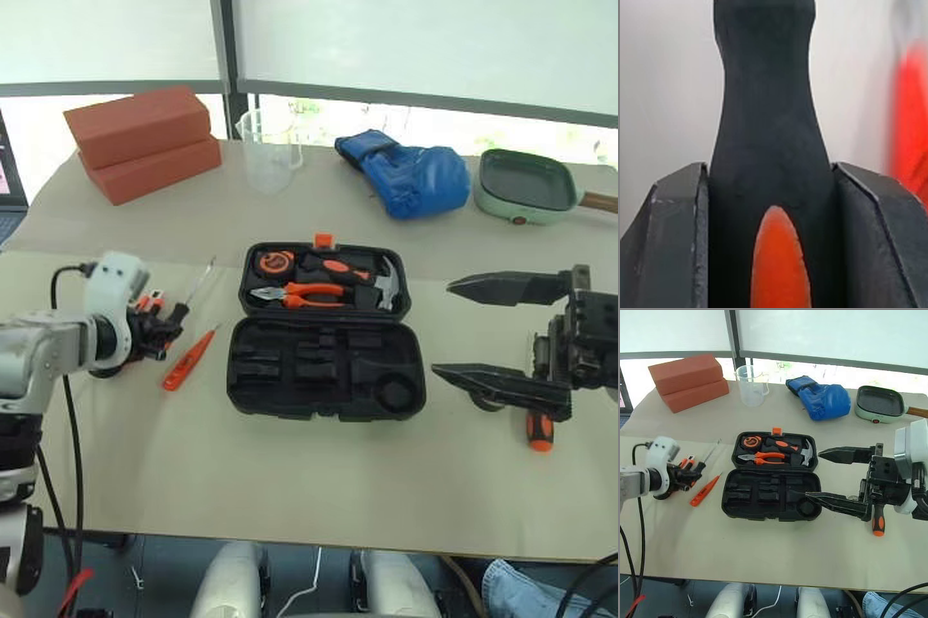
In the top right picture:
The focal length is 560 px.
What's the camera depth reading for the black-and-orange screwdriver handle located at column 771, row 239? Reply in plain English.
It's roughly 7.9 cm from the lens.

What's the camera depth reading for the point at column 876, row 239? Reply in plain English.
It's roughly 7.2 cm from the lens.

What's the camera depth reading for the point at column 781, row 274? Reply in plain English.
It's roughly 7.7 cm from the lens.

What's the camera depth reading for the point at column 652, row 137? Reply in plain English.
It's roughly 12.3 cm from the lens.

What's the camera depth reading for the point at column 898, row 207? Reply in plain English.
It's roughly 7.6 cm from the lens.

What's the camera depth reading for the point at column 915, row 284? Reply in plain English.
It's roughly 6.4 cm from the lens.

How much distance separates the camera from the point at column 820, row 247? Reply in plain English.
The point at column 820, row 247 sits about 8.1 cm away.

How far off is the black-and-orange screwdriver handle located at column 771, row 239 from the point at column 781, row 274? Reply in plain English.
My estimate is 0.5 cm.

